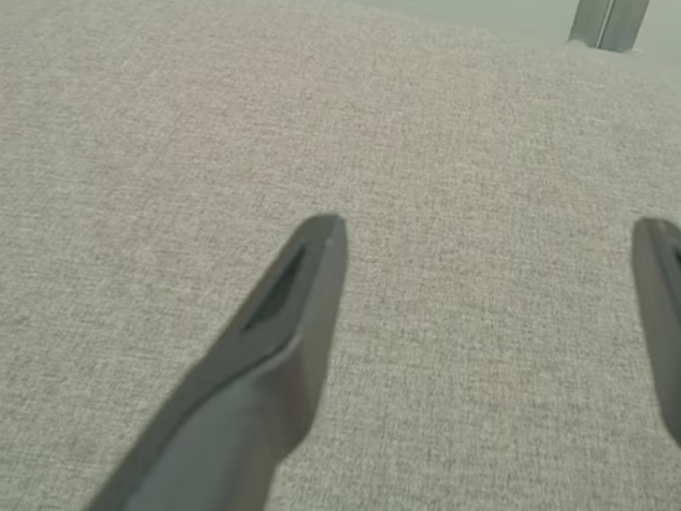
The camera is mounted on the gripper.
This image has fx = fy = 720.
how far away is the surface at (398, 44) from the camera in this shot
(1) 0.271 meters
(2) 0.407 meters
2
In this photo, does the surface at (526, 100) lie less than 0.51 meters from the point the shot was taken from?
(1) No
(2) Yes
2
